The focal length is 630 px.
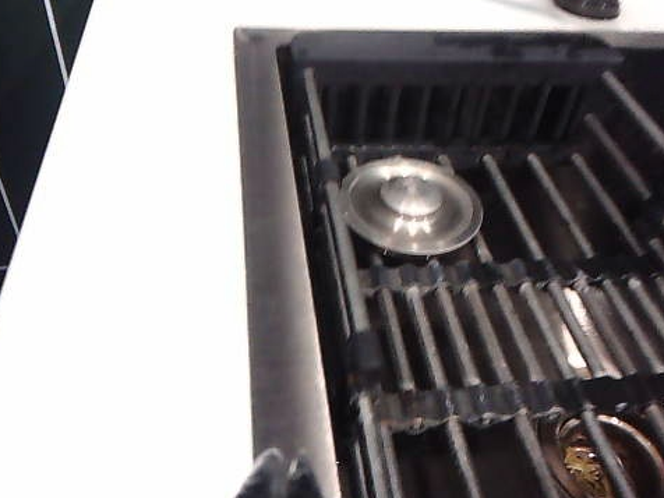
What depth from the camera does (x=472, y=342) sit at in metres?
0.326

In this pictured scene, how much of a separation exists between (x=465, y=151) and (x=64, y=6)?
1.062 feet

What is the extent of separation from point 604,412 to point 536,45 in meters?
0.232

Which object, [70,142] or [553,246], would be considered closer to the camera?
[70,142]

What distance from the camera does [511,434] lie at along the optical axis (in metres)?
0.285

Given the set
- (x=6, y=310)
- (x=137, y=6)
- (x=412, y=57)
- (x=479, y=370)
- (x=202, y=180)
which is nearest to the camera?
(x=6, y=310)

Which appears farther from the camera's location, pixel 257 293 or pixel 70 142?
pixel 70 142

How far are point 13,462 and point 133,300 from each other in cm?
6.5

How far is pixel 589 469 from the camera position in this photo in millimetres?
285

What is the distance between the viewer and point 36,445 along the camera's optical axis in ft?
0.628

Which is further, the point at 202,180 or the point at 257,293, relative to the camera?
the point at 202,180

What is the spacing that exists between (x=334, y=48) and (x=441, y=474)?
0.810 ft

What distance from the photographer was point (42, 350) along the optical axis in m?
0.216

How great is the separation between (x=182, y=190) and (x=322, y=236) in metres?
0.066

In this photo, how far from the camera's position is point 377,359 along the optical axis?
0.224 m

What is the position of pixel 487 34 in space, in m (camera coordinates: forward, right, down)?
(0.406, 0.101, -0.140)

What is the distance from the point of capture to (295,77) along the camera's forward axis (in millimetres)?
373

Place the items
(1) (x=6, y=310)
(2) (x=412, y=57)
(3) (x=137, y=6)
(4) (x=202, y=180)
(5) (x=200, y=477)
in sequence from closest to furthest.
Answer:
(5) (x=200, y=477)
(1) (x=6, y=310)
(4) (x=202, y=180)
(2) (x=412, y=57)
(3) (x=137, y=6)

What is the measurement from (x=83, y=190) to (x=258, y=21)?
0.193 meters

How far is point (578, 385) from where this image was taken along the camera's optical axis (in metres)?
0.298

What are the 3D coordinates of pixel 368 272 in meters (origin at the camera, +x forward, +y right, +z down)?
(0.343, 0.020, 0.013)

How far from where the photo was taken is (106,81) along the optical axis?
343 mm

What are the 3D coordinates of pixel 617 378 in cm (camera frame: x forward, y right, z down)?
(30.3, 13.6, 6.2)
